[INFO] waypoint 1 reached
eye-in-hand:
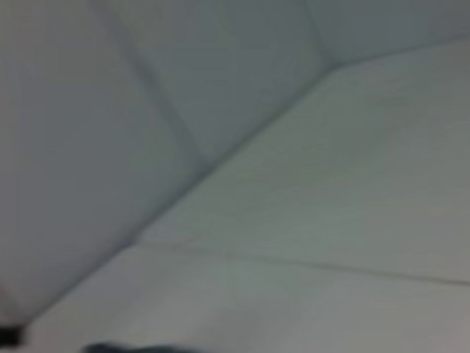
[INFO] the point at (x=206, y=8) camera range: 101.0 cm
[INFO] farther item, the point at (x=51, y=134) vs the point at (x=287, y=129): The point at (x=287, y=129)
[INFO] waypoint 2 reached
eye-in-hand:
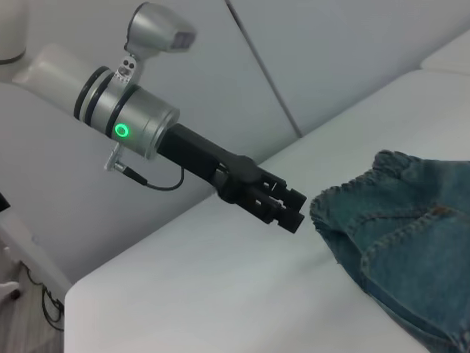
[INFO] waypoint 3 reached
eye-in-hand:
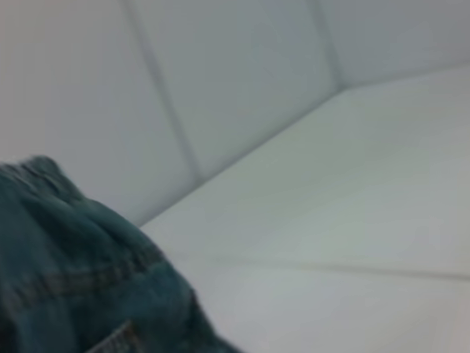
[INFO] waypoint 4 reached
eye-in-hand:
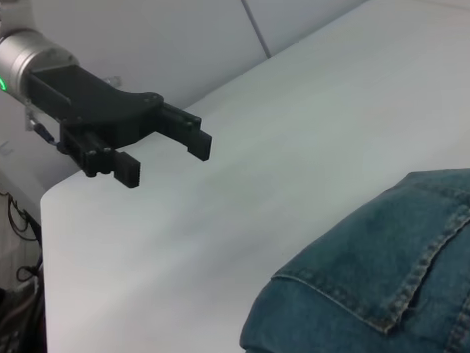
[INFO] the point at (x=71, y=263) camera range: 70.6 cm
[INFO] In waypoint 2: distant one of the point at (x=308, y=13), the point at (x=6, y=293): The point at (x=6, y=293)
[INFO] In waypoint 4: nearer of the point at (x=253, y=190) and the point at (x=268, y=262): The point at (x=268, y=262)
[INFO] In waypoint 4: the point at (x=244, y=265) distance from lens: 55.2 cm
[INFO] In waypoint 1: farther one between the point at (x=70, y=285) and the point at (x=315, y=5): The point at (x=315, y=5)
